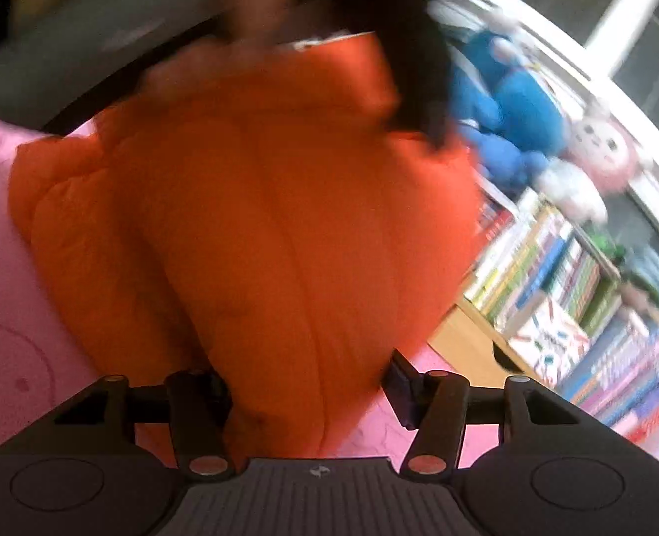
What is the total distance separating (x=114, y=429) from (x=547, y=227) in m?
0.579

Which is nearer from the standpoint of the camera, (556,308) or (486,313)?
(556,308)

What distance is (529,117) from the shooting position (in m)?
0.447

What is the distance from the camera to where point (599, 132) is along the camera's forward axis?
0.465 meters

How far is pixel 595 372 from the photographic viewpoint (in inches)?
17.23

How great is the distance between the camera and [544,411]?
73 mm

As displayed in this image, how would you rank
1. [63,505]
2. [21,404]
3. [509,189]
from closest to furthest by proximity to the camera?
[63,505]
[21,404]
[509,189]

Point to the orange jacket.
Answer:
(252,205)

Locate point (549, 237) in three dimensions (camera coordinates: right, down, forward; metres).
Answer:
(0.334, -0.047, 0.494)

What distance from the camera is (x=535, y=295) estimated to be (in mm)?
466

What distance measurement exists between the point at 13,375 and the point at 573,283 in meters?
0.632

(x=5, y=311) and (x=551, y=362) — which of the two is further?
(x=551, y=362)

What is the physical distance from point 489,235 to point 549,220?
4.01 inches

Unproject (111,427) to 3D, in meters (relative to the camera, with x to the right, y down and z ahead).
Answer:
(-0.044, 0.032, 0.061)

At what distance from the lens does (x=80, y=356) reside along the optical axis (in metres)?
0.128

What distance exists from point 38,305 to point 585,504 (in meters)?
0.192

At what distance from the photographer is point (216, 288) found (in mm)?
109

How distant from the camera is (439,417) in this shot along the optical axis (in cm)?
7.5
